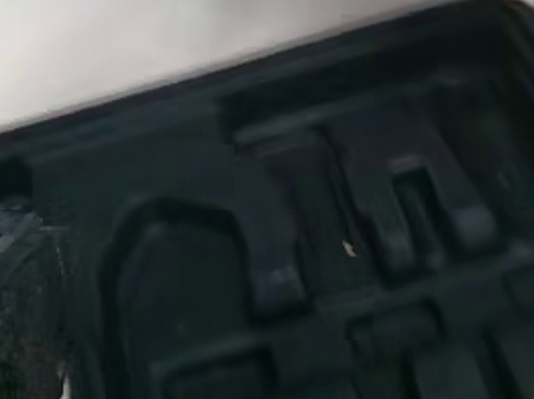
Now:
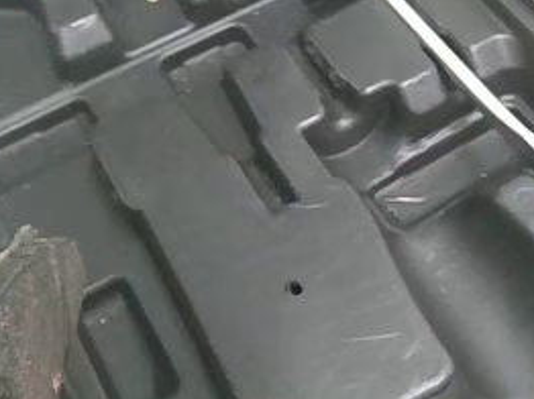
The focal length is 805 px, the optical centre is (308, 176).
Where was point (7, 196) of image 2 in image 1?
out of view
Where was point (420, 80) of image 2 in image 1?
out of view
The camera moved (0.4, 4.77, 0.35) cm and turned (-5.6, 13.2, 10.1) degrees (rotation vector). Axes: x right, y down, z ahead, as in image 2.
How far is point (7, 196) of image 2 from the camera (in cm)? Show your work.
In image 1: out of view, so can't triangulate
Depth by eye: about 18.2 cm
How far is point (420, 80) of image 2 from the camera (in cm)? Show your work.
In image 1: out of view, so can't triangulate
Depth by eye: about 18.2 cm
